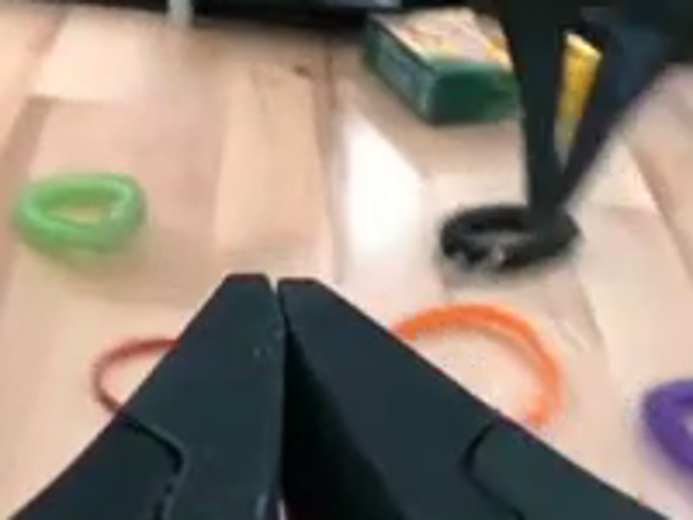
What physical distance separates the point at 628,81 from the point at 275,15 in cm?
33.2

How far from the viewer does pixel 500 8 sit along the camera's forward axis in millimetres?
313

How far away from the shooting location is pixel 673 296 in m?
0.440

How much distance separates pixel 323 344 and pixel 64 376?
27.6 centimetres

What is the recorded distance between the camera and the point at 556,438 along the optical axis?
0.364m

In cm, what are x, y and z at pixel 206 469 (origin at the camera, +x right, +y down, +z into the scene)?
(-0.9, 1.3, 6.9)

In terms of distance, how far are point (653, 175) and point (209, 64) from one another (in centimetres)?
21.4

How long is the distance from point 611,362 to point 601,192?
0.119m

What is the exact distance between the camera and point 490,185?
1.614 feet

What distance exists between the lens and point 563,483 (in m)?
0.070

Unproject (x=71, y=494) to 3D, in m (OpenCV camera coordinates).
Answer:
(-0.016, 0.014, 0.065)

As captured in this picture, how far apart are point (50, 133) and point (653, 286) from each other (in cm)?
25.3

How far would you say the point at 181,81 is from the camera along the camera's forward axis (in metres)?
0.538

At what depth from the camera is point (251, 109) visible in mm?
522

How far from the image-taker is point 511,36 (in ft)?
1.026

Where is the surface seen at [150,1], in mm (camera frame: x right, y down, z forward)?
(-109, -144, 607)

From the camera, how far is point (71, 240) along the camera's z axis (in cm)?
40.2
